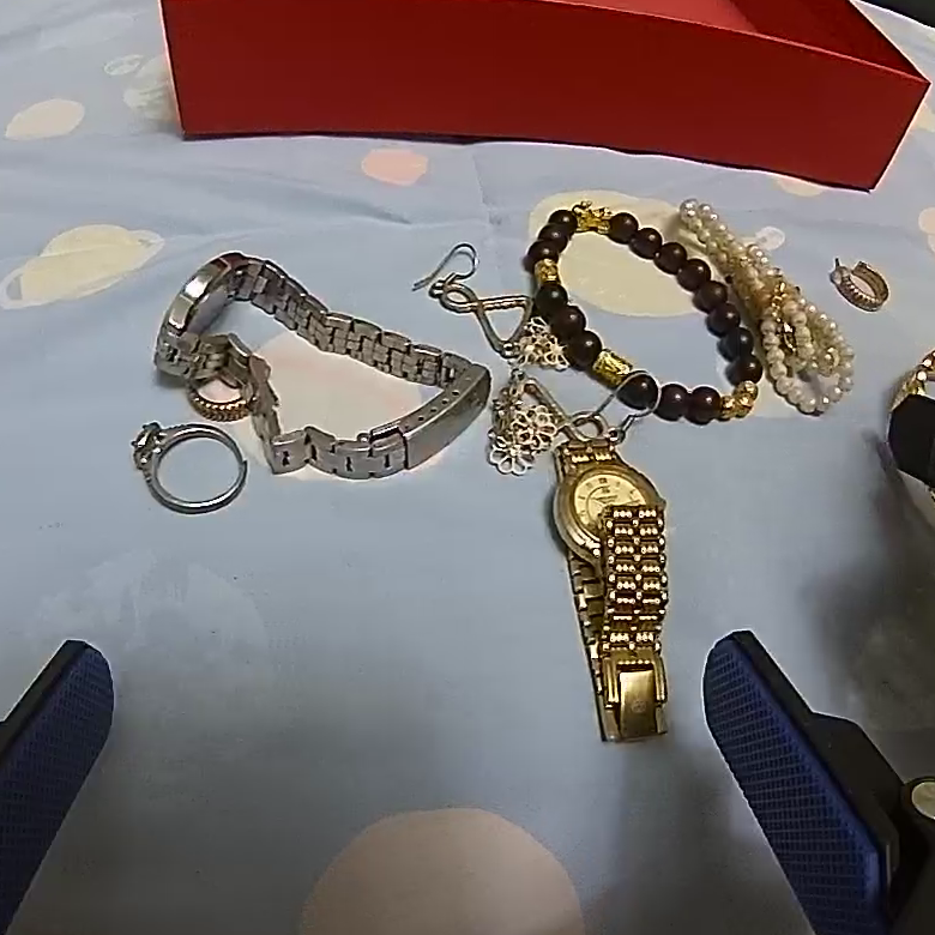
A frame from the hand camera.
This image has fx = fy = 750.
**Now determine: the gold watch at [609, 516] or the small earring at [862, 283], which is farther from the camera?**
the small earring

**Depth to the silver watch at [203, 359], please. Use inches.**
6.0 inches

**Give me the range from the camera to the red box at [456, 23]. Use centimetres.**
17.8 centimetres

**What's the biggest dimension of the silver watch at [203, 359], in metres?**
0.063 metres

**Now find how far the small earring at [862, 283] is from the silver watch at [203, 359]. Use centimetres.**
18.9 centimetres

